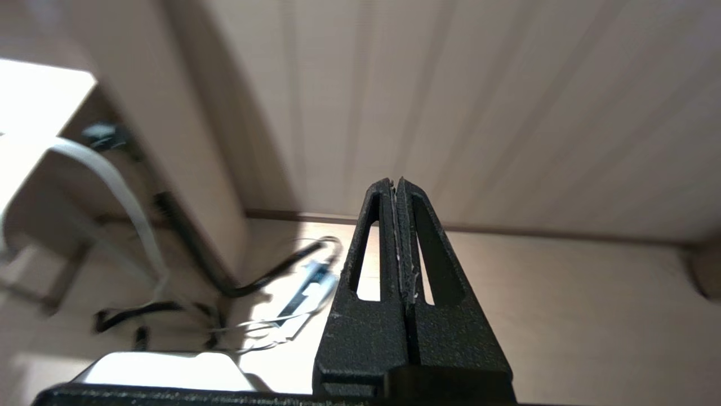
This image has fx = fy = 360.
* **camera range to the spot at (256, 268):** 1.103 m
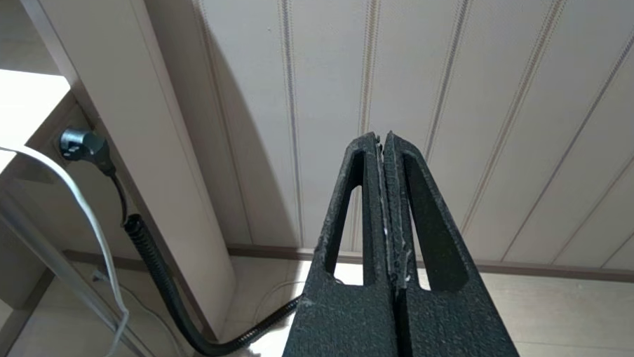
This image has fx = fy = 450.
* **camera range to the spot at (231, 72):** 0.714 m
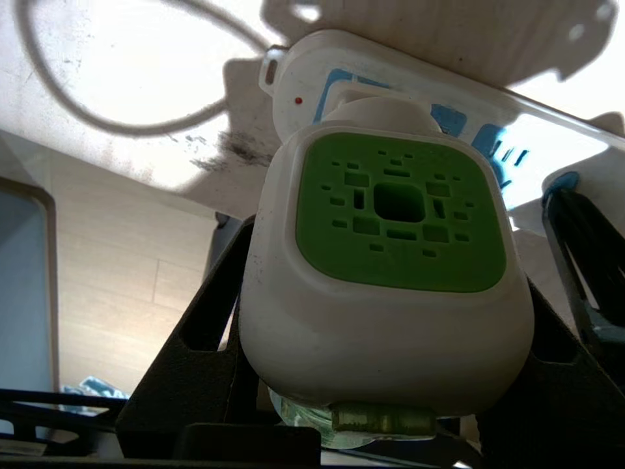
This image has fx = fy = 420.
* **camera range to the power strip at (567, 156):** 0.194 m
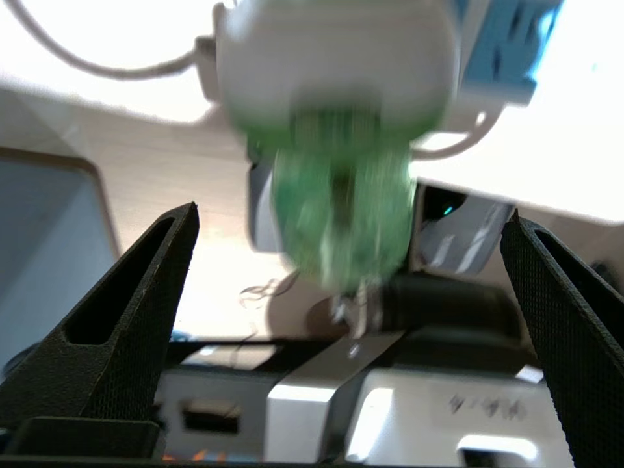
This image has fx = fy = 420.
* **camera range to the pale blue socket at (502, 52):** 0.136 m
